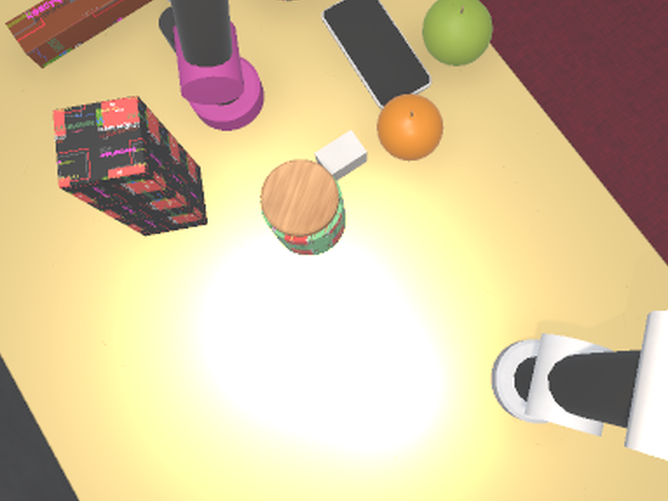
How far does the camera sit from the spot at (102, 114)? 51.2 centimeters
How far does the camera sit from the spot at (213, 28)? 53.0 centimeters
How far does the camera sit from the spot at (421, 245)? 66.9 centimeters
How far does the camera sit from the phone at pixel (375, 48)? 70.5 centimeters
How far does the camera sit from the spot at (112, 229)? 69.4 centimeters
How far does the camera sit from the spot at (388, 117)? 63.6 centimeters
